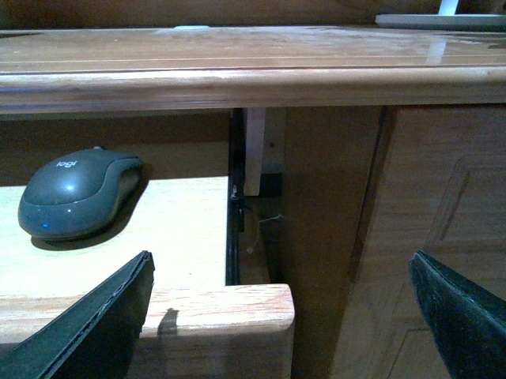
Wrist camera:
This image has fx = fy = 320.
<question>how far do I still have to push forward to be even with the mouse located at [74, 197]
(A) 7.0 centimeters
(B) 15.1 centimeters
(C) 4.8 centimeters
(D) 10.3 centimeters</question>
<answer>A</answer>
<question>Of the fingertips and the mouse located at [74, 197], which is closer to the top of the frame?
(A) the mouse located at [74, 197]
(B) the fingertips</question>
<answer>A</answer>
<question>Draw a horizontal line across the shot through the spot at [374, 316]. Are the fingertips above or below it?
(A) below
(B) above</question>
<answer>B</answer>
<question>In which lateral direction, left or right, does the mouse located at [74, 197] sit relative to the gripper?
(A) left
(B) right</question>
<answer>A</answer>
